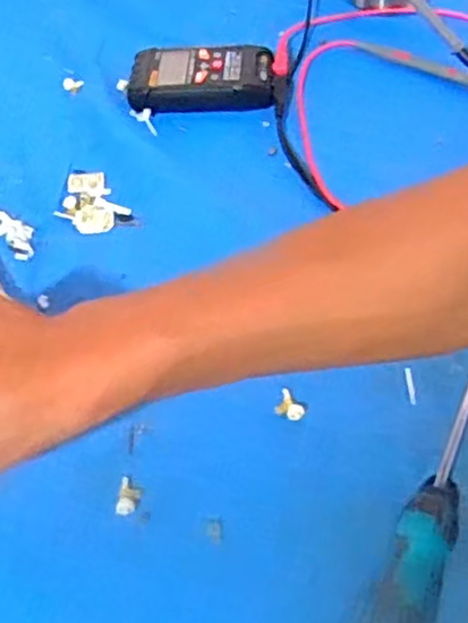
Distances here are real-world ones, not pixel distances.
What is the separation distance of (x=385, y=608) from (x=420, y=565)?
0.087 ft

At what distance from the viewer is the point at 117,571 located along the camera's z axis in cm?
39.9

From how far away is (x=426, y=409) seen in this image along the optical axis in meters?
0.421

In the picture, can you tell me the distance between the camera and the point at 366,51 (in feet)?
1.880

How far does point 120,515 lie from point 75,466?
0.132 feet

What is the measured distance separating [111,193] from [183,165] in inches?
2.21

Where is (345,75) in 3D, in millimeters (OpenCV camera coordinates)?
(92, -197, 578)

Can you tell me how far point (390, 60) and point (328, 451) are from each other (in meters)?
0.325

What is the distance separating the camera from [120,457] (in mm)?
429

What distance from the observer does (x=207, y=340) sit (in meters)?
0.334

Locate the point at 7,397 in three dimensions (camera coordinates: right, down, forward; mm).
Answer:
(-101, 35, 345)

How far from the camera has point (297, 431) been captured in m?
0.426

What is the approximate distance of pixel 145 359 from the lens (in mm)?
339

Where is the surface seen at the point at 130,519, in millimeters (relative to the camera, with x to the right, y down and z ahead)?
(-53, 104, 410)

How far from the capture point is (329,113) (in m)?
0.578

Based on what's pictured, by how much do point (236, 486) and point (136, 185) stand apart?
0.231 m

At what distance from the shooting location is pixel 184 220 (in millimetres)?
512

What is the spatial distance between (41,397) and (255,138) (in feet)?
0.922
